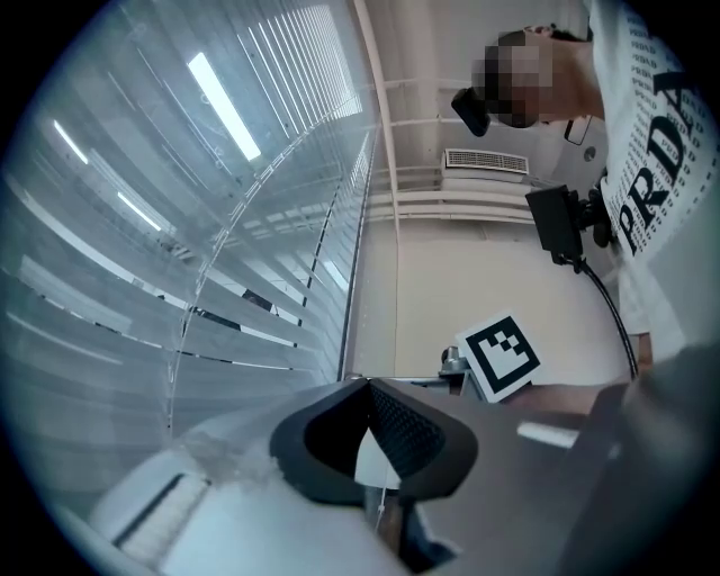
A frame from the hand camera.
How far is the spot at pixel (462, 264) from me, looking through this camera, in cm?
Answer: Around 157 cm.
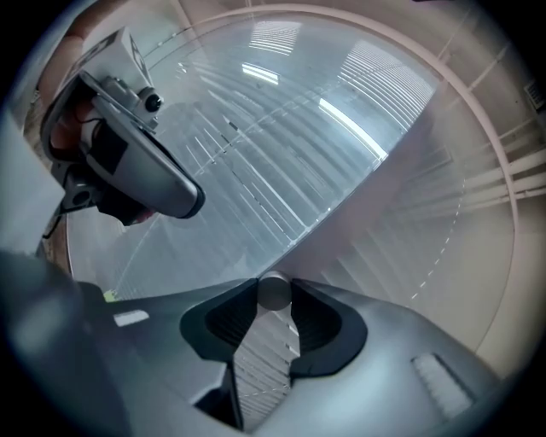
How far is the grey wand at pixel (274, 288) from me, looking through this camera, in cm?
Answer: Around 11 cm.
